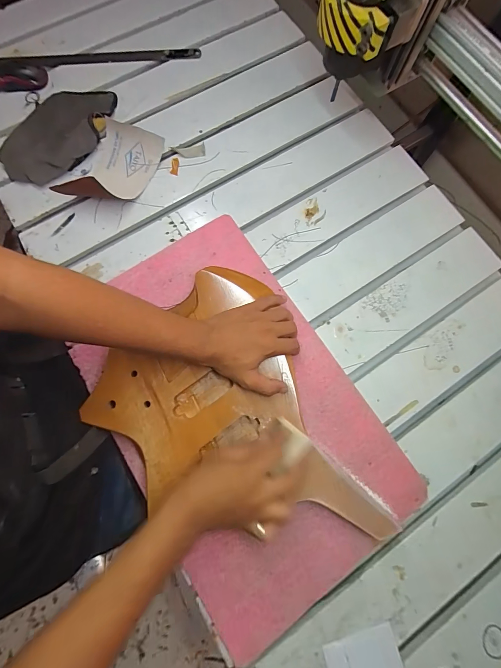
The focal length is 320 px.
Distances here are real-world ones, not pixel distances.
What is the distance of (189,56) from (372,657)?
3.411 feet

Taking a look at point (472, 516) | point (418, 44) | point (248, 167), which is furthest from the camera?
point (248, 167)

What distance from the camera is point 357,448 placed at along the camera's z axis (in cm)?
50.1

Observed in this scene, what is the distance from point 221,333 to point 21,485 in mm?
250

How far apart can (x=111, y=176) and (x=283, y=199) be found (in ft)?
1.049

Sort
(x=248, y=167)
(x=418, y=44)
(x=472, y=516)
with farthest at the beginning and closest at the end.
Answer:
(x=248, y=167) > (x=472, y=516) > (x=418, y=44)

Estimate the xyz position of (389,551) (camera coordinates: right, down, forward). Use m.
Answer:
(0.200, 0.296, 0.500)

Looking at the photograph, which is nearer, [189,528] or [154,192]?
[189,528]

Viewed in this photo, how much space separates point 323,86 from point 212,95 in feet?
0.758

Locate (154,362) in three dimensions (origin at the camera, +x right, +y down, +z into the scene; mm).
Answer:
(-133, 33, 476)

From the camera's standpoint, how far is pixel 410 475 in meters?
0.496

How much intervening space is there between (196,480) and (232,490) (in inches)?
1.72

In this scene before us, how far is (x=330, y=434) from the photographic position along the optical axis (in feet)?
1.652

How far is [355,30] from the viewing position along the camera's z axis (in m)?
0.328

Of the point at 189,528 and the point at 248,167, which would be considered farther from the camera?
the point at 248,167

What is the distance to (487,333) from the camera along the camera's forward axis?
51.8 cm

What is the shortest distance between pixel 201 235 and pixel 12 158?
0.349 meters

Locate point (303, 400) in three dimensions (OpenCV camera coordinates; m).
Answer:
(0.084, 0.094, 0.512)

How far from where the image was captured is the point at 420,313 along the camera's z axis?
0.528m

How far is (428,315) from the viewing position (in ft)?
1.732

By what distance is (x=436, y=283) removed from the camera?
0.531 meters

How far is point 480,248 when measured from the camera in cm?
53.9

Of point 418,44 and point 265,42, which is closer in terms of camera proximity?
point 418,44
